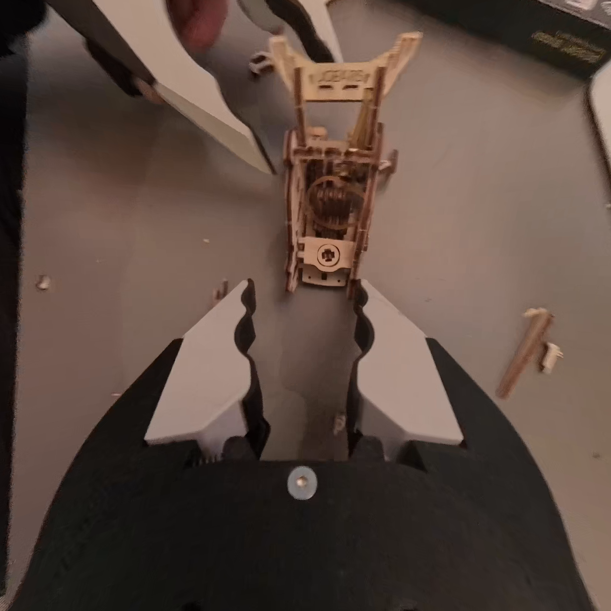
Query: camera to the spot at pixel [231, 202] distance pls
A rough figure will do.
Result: Approx. 0.17 m.
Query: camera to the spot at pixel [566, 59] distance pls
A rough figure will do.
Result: Approx. 0.15 m.
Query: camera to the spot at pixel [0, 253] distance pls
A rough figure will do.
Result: Approx. 0.19 m.
